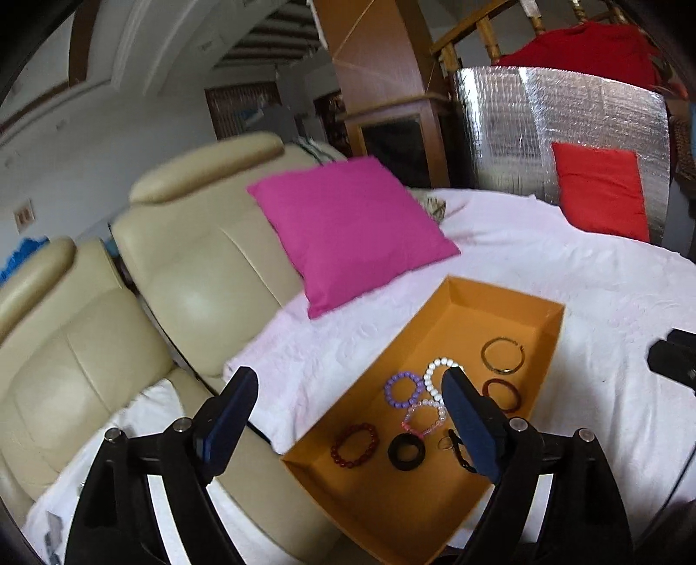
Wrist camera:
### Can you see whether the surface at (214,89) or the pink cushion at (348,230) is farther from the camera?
the surface at (214,89)

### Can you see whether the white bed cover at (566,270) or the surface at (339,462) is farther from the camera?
the white bed cover at (566,270)

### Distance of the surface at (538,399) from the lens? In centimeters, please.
24.8 cm

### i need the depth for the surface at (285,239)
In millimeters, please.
542 mm

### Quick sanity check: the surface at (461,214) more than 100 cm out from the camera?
no

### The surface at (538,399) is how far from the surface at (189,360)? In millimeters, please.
621 mm

